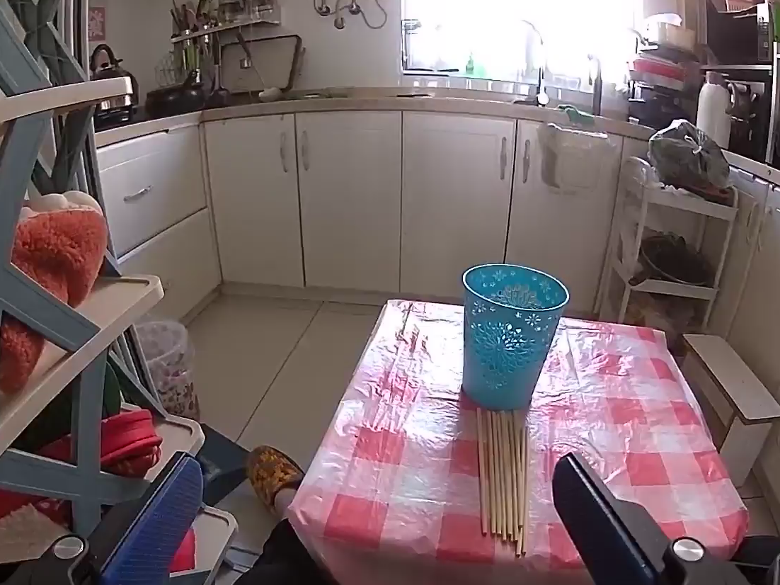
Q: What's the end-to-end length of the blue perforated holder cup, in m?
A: 0.193
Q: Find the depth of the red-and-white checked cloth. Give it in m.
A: 0.424
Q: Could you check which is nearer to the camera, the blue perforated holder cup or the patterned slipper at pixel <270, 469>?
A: blue perforated holder cup
